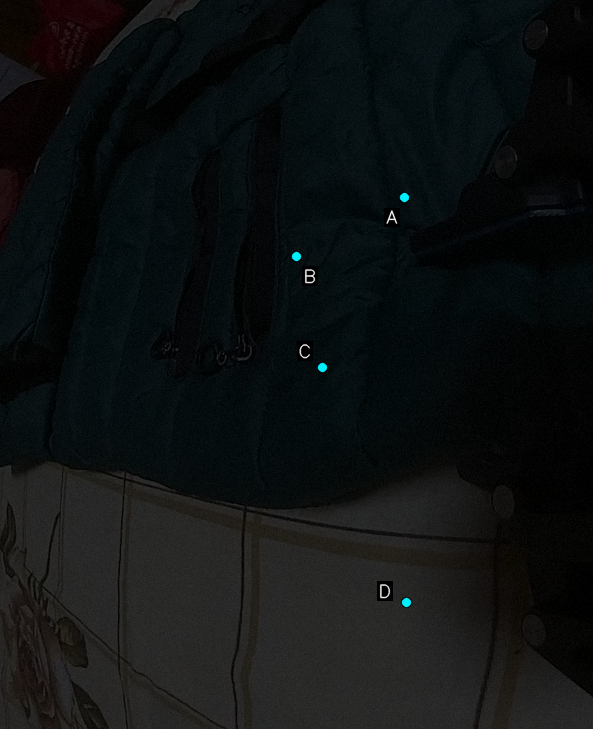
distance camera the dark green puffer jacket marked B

14 cm

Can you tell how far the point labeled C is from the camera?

12 cm

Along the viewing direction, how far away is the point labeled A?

12 cm

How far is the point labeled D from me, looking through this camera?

12 cm

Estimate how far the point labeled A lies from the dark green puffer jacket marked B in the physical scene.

4 cm

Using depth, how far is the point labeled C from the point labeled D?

8 cm

